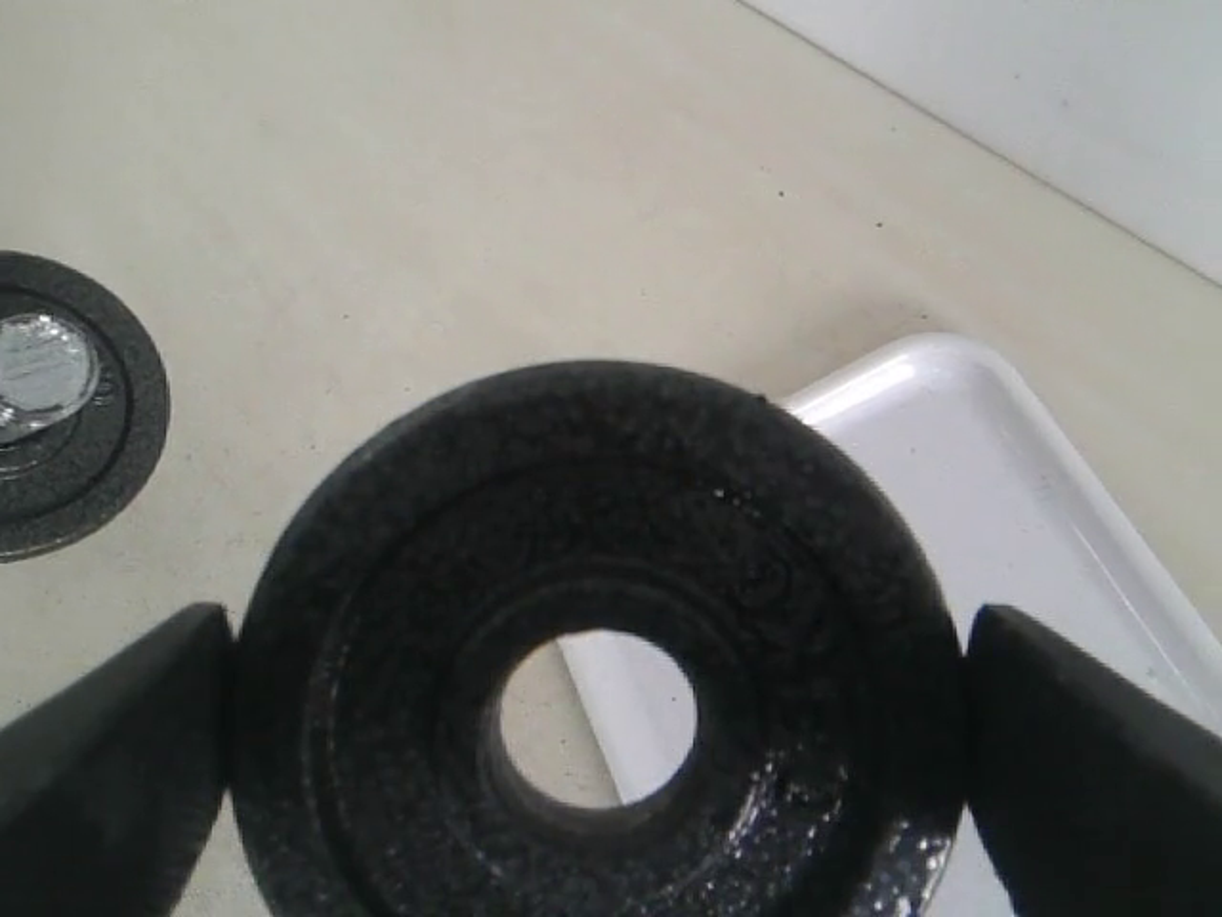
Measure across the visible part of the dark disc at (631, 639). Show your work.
Physical size ≈ 7.4 cm
Opposite edges: (241, 639), (955, 639)
Apparent size = 955 − 241 = 714 px
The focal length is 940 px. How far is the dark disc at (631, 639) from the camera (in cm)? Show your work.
Distance = focal length × physical size ÷ apparent size = 940 × 7.4 ÷ 714 = 9.7 cm
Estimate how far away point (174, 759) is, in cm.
8.7
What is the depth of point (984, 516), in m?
0.350
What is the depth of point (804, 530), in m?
0.097
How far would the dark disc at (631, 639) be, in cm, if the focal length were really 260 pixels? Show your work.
Distance = focal length × physical size ÷ apparent size = 260 × 7.4 ÷ 714 = 2.7 cm
